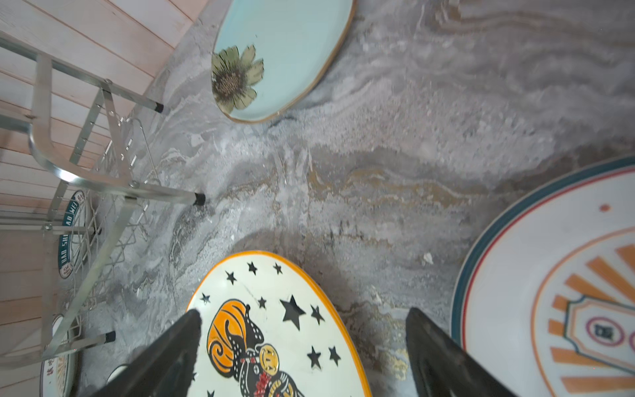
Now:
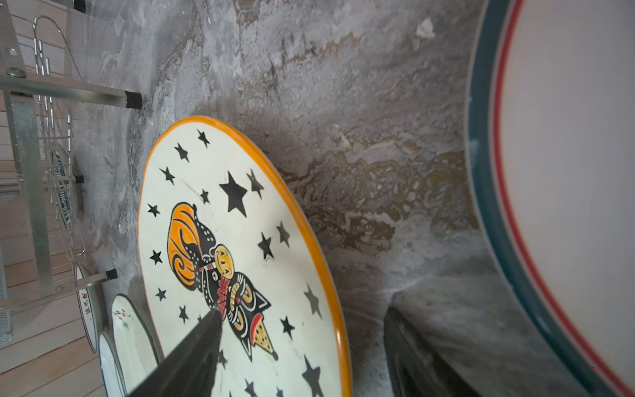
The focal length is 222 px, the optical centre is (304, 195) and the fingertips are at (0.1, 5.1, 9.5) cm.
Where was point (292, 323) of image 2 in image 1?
out of view
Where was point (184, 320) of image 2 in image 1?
out of view
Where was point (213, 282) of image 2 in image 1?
[253, 374]
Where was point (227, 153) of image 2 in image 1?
[296, 285]
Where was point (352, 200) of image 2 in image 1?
[381, 338]
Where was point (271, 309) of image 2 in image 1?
out of view
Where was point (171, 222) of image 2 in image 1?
[218, 312]
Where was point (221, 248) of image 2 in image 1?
[269, 347]
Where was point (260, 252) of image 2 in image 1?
[308, 361]
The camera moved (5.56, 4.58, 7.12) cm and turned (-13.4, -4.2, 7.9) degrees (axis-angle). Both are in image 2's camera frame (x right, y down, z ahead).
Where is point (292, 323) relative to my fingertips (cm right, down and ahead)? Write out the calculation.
Match in image 1: out of view, so can't triangulate
Depth ≈ 11.0 cm
Right of the camera ≈ -0.6 cm
Down from the camera ≈ 5.9 cm
From the fingertips = (right, down, depth) − fingertips = (-0.6, 5.9, 11.0) − (0.1, 5.1, 9.5) = (-0.7, 0.8, 1.5) cm
Would closing now pinch that exact spot? maybe
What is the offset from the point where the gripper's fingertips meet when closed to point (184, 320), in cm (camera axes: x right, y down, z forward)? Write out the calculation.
Match in image 1: out of view, so can't triangulate
Depth ≈ 18.5 cm
Right of the camera ≈ -10.0 cm
Down from the camera ≈ 9.7 cm
From the fingertips = (right, down, depth) − fingertips = (-10.0, 9.7, 18.5) − (0.1, 5.1, 9.5) = (-10.1, 4.6, 9.0) cm
Would closing now pinch that exact spot? no
